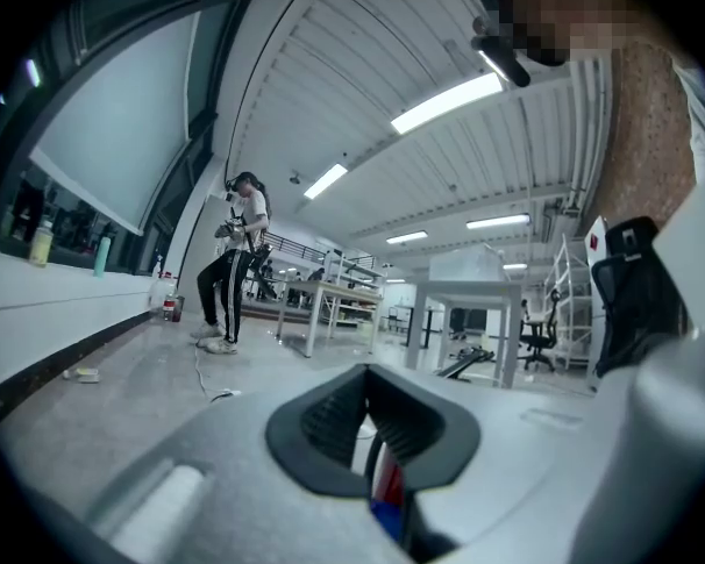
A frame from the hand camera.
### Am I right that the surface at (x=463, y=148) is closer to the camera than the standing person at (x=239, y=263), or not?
no

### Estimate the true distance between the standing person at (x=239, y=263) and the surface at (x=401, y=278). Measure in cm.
roughly 428.8 centimetres

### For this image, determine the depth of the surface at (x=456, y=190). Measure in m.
roughly 2.556 metres

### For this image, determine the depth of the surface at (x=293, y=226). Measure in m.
roughly 5.479 metres

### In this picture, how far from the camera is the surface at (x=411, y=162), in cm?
roughly 225.2 centimetres

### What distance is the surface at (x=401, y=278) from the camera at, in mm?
roughly 4863 millimetres

